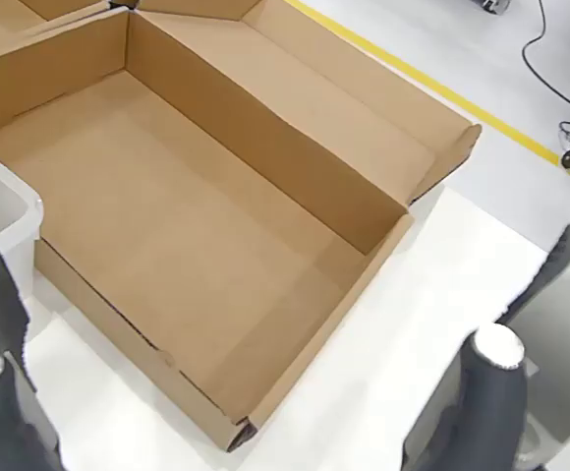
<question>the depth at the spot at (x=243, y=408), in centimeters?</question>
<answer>Somewhere near 31.9 centimeters.</answer>
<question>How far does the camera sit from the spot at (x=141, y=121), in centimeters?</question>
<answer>43.9 centimeters.</answer>
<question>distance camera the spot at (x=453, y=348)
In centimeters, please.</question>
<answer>It's roughly 41.1 centimeters from the lens.</answer>
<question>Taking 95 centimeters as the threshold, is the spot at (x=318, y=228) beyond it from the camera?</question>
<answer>no</answer>
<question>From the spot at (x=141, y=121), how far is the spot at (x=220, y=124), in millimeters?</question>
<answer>Approximately 76 millimeters.</answer>
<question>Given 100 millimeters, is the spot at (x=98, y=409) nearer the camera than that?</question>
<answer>no</answer>
